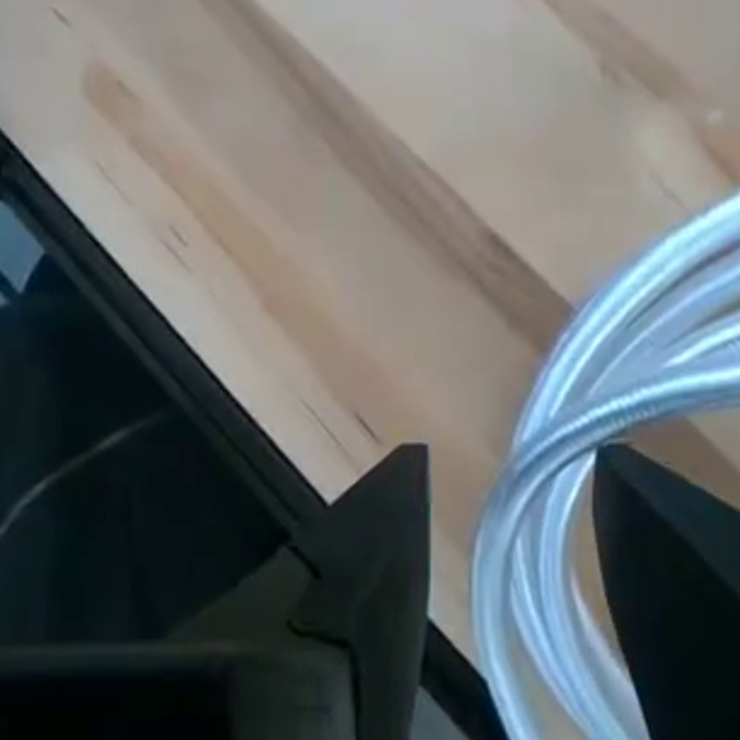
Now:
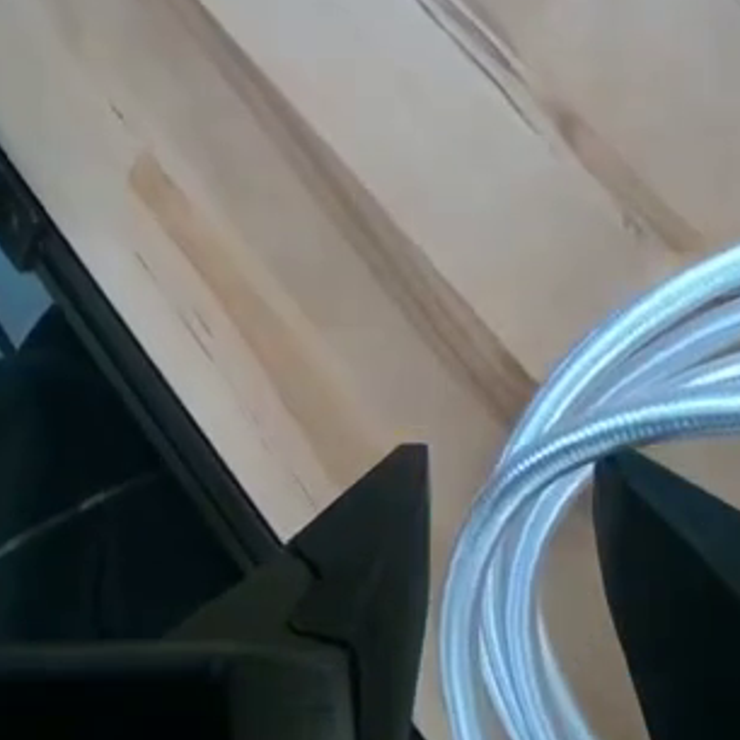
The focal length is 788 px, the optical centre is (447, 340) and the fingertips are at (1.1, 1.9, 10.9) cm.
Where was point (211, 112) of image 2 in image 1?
[156, 4]
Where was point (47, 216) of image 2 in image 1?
[6, 139]
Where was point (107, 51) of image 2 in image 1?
out of view
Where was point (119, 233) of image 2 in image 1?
[82, 149]
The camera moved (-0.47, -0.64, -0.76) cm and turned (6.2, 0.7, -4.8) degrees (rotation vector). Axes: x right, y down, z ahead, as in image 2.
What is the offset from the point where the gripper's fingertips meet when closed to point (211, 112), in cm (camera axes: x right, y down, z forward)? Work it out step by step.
Match in image 1: (156, 4)
Lens distortion: small
Corrected for the turn = (156, 4) rotated by (-6.2, -0.7, 4.8) degrees = (182, 77)
Shift in y = 77 - 112 = -35 px
Pixels from centre = 77 - 340 = -263 px
Depth = (focal length * move down - pixels from centre * move ahead) / shift = (788 * (-0.64) - (-263) * (-0.76)) / (-35) = (-504.32 - 199.88) / (-35) = -704.2 / (-35) = 20.1 cm
Right of the camera = (x - centre x) * depth / focal length = (211 - 447) * 20.1 / 788 = -6.0 cm
Down from the camera = (y - centre y) * depth / focal length = (112 - 340) * 20.1 / 788 = -5.8 cm
From the fingertips = (right, down, depth) - fingertips = (-6.0, -5.8, 20.1) - (1.1, 1.9, 10.9) = (-7.1, -7.7, 9.2) cm
Between the fingers? no
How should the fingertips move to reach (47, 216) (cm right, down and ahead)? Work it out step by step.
Match in image 1: (6, 139)
Lens distortion: small
Corrected for the turn = (6, 139) rotated by (-6.2, -0.7, 4.8) degrees = (19, 191)
Shift in x = 19 - 47 = -28 px
Pixels from centre = 19 - 447 = -428 px
Depth = (focal length * move right - pixels from centre * move ahead) / shift = (788 * (-0.47) - (-428) * (-0.76)) / (-28) = (-370.36 - 325.28) / (-28) = -695.64 / (-28) = 24.8 cm
Right of the camera = (x - centre x) * depth / focal length = (47 - 447) * 24.8 / 788 = -12.6 cm
Down from the camera = (y - centre y) * depth / focal length = (216 - 340) * 24.8 / 788 = -3.9 cm
From the fingertips = (right, down, depth) - fingertips = (-12.6, -3.9, 24.8) - (1.1, 1.9, 10.9) = (-13.7, -5.8, 13.9) cm
Between the fingers? no
